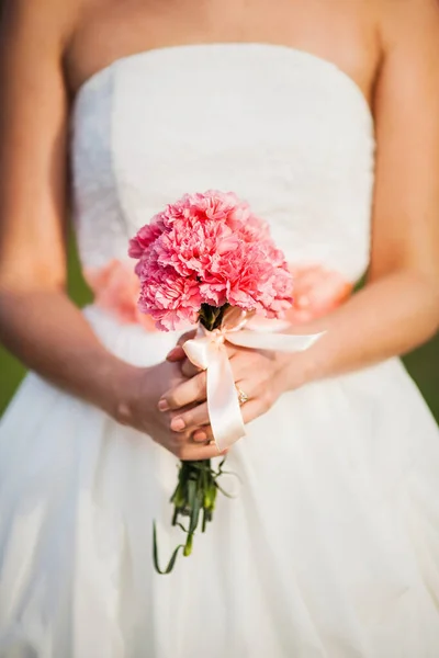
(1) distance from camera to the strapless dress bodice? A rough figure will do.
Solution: 1.07 m.
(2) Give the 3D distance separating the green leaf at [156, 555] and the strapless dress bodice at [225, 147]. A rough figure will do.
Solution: 0.42 m.
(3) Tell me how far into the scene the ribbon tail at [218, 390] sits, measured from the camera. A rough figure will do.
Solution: 0.90 m.
